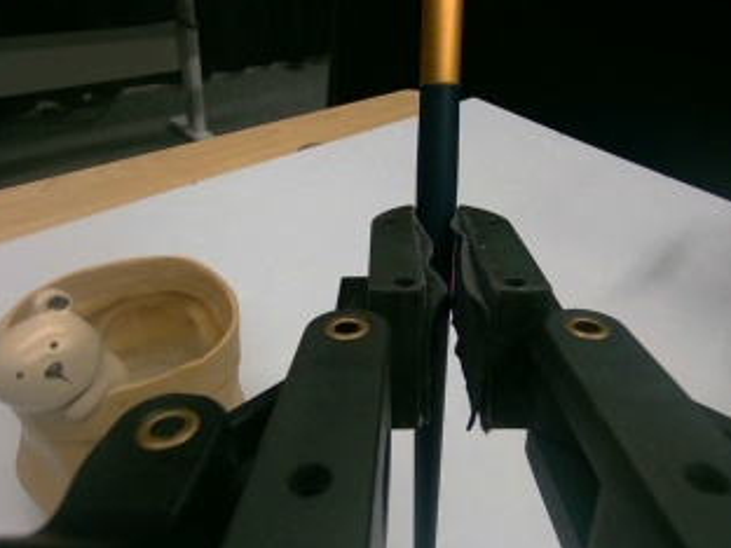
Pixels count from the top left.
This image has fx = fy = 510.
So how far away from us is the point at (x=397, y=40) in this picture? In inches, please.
Roughly 49.1in from the viewpoint.
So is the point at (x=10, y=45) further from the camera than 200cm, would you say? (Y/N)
N
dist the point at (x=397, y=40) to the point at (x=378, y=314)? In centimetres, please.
Roughly 130.7cm in a straight line.
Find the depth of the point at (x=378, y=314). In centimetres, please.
It's roughly 7.8cm from the lens.
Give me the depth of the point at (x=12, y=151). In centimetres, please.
Roughly 169.2cm from the viewpoint.
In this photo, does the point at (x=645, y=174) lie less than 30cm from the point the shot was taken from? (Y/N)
N
